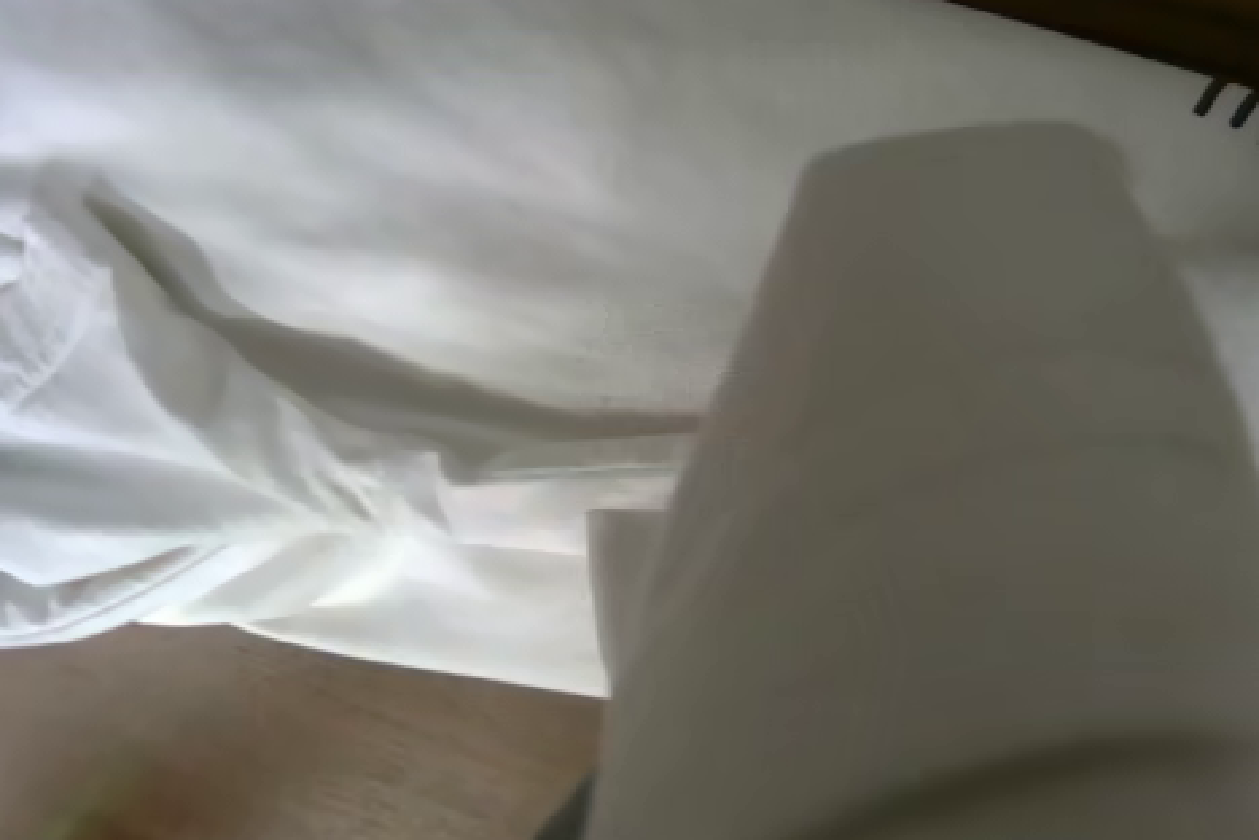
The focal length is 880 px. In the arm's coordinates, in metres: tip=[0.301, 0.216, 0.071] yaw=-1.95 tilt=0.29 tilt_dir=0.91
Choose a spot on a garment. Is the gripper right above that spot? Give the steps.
Garment: pixel (372, 197)
Spot straight below the gripper: (859, 475)
Offset right in the picture ≈ -0.099 m
Offset up in the picture ≈ 0.050 m
Picture right, in the arm's axes = (cos(yaw), sin(yaw)) = (cos(-1.95), sin(-1.95)) = (-0.370, -0.929)
Picture up, in the arm's axes = (-sin(yaw), cos(yaw)) = (0.929, -0.370)
Move = offset right × picture right + offset up × picture up = -0.099 × (-0.370, -0.929) + 0.050 × (0.929, -0.370) = (0.083, 0.073) m
Target = tip + move = (0.301, 0.216) + (0.083, 0.073) = (0.384, 0.289) m
Length of the move = √(0.083² + 0.073²) = 0.111 m
Lined up (within 0.02 m)? 0.111 ≥ 0.02, so no
